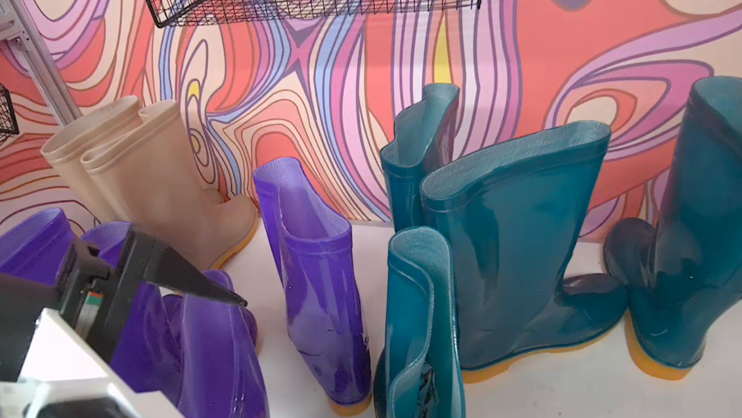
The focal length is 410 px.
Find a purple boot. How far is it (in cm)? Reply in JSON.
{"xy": [308, 231], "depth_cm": 34.3}
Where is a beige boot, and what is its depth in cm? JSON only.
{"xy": [140, 169], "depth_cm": 55.6}
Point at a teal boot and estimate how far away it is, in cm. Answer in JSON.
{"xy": [431, 359], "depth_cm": 25.2}
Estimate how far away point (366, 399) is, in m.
0.50
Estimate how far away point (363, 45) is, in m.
0.62
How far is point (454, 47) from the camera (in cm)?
58.1
